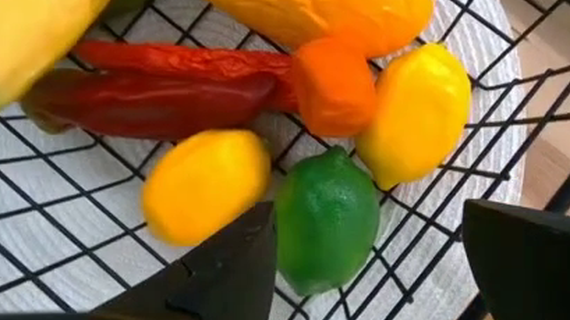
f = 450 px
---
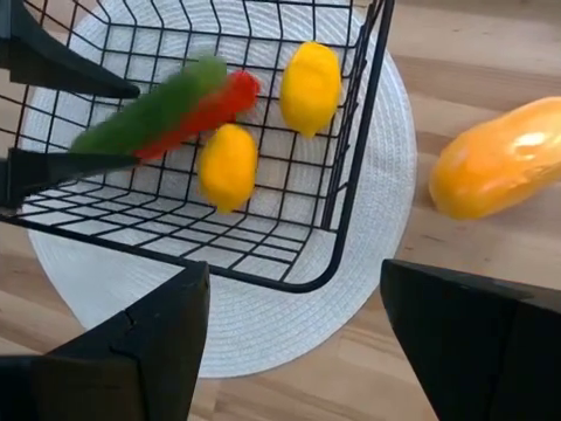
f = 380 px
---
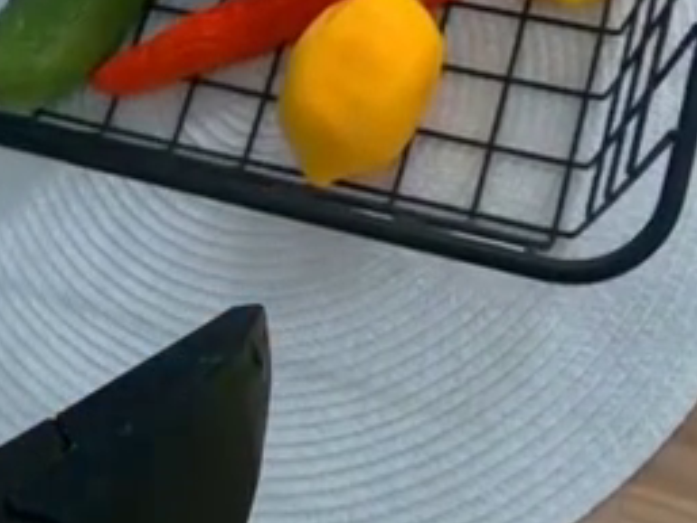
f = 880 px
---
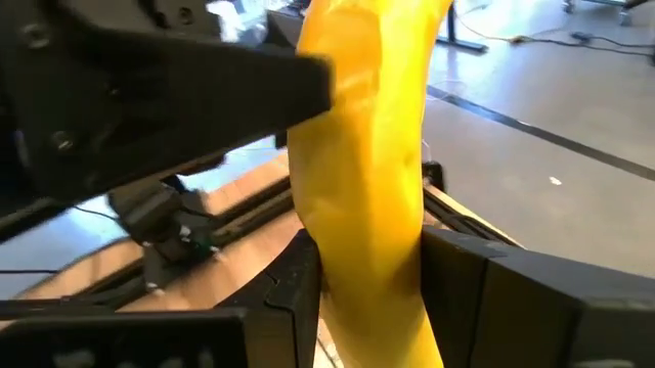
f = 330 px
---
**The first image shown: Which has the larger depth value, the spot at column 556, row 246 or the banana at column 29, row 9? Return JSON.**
{"result": "banana at column 29, row 9"}

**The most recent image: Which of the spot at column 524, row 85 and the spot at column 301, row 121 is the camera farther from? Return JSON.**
{"result": "spot at column 524, row 85"}

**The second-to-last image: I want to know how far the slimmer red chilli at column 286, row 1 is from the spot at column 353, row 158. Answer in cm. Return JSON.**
{"result_cm": 7.4}

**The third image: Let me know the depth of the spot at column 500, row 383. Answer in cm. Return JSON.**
{"result_cm": 29.4}

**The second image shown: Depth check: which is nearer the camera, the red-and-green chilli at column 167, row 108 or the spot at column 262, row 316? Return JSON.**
{"result": "red-and-green chilli at column 167, row 108"}

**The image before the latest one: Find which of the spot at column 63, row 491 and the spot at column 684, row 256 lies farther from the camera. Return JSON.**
{"result": "spot at column 684, row 256"}

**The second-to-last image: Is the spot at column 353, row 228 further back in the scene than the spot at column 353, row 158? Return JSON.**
{"result": false}

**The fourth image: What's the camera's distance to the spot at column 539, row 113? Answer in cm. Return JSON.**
{"result_cm": 203.2}

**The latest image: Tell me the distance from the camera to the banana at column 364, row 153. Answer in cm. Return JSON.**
{"result_cm": 8.7}

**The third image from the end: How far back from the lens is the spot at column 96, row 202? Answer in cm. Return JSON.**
{"result_cm": 34.1}

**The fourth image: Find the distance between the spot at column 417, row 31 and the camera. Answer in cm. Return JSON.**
{"result_cm": 8.7}

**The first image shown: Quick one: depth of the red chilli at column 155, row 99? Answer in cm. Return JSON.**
{"result_cm": 21.8}

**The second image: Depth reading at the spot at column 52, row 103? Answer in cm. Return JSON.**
{"result_cm": 36.6}

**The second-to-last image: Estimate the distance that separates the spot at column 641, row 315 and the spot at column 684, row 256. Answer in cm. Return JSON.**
{"result_cm": 2.5}

